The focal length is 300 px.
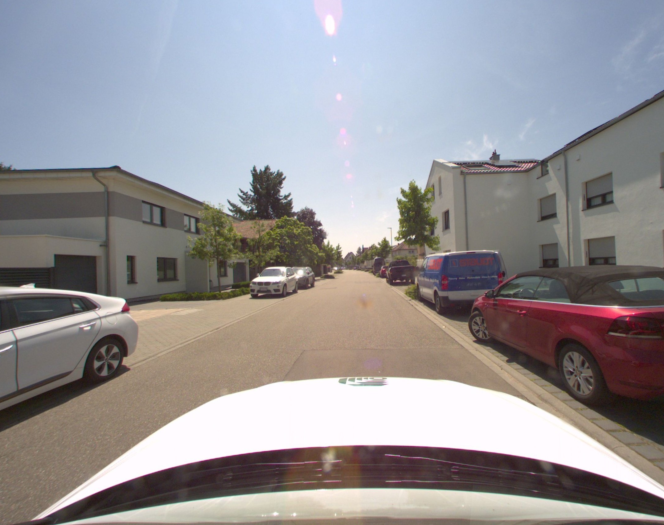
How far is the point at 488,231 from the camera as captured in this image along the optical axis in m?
18.8

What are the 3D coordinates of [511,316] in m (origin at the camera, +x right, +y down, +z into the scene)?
(2.71, 0.80, 4.25)

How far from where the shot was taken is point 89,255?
14.7 m

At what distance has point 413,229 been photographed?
1376 cm

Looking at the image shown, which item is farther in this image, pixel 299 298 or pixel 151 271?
pixel 151 271

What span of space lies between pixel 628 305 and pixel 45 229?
21327mm

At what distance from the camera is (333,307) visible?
11.3m

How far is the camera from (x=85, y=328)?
4.40m

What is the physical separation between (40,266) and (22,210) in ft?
17.8

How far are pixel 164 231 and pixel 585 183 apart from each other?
2368 centimetres

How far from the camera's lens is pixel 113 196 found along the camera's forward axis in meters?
15.7

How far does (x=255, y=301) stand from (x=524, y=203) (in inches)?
698

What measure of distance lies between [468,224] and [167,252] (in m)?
19.2

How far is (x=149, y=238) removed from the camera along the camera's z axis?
59.0ft

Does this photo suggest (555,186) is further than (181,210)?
No

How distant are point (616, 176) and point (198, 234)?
82.6 ft

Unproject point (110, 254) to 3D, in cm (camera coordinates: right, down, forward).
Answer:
(-1064, -38, 1556)

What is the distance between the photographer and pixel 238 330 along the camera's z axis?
805 cm

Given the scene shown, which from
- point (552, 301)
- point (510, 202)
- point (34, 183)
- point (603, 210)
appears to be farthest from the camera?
point (510, 202)

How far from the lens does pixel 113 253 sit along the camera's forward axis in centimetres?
1559

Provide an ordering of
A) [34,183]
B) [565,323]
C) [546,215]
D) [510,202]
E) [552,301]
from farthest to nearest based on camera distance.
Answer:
[510,202], [546,215], [34,183], [552,301], [565,323]

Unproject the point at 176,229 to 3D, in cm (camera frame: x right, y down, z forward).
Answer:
(-1007, -214, 2059)
